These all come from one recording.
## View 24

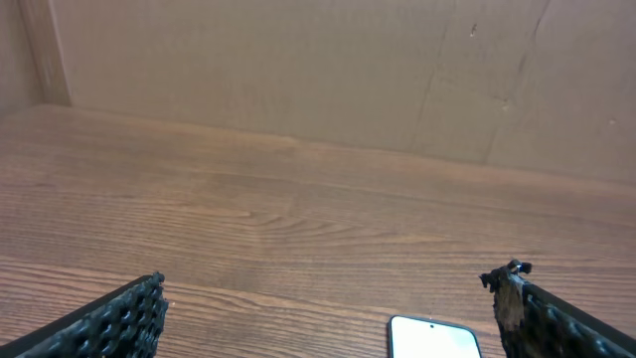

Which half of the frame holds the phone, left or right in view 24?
Right
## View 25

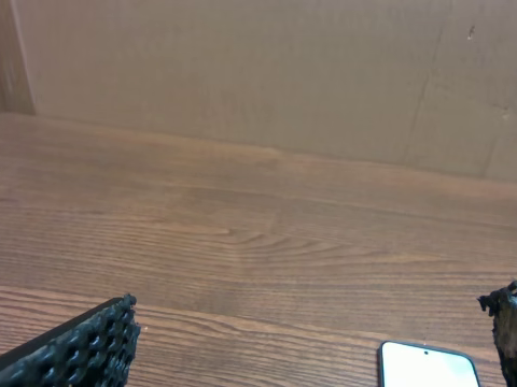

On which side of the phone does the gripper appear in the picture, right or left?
Left
